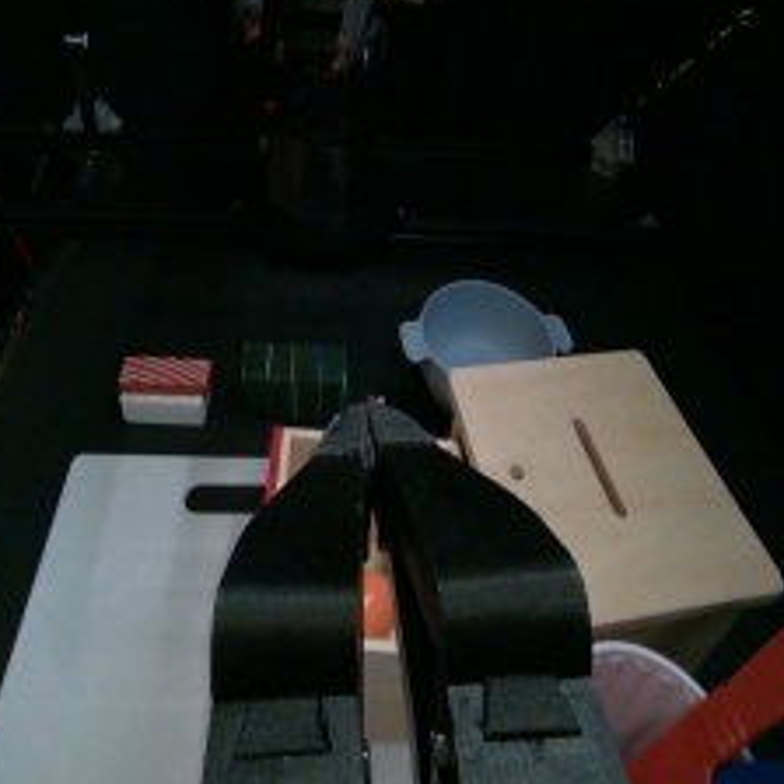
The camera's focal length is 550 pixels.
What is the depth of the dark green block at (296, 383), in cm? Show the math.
Physical span ≈ 8.8 cm
Edge pixels: (243, 381), (344, 386)
Apparent span = √((344 − 243)² + (386 − 381)²) = 101 px
Distance from the camera = focal length × physical span / apparent span = 550 × 8.8 / 101 = 47.9 cm
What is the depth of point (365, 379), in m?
0.543
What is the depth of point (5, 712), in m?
0.333
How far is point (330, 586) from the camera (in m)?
0.074
